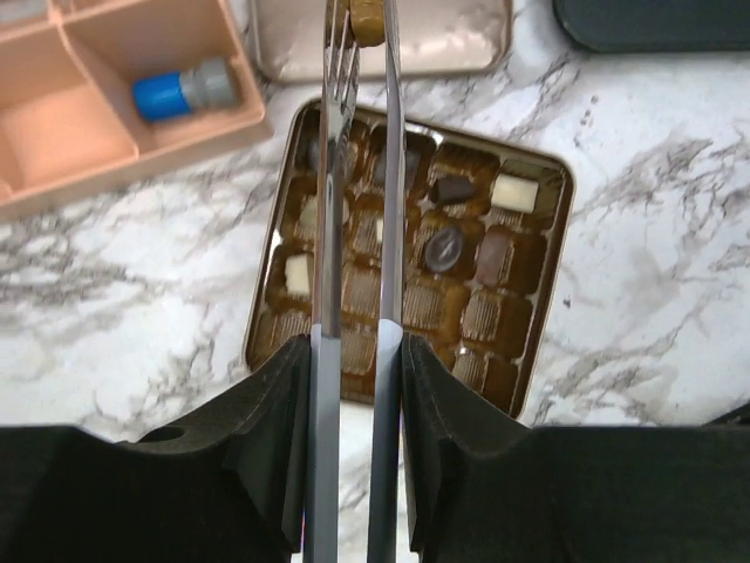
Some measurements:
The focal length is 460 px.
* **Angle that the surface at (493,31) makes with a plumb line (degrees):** 90°
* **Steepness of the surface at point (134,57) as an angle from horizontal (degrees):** 88°
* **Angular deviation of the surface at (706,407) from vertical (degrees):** 90°
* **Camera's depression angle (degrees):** 85°
